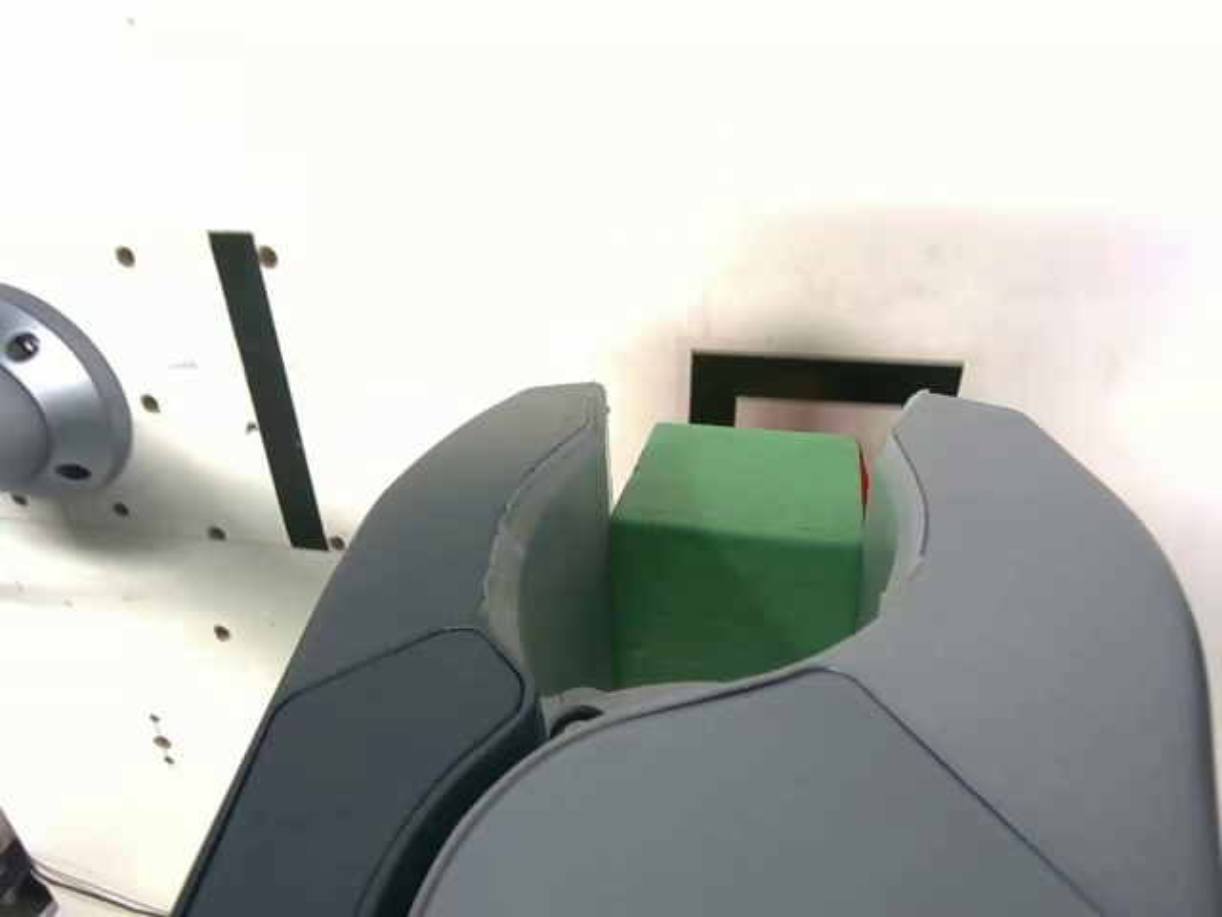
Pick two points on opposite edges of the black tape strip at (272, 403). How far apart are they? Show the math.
Real size ≈ 14.7 cm
Edge pixels: (229, 231), (308, 546)
Size in the image = √((308 - 229)² + (546 - 231)²) = 325 px
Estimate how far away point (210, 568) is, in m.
0.376
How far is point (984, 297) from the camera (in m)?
0.254
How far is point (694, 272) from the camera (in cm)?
26.7
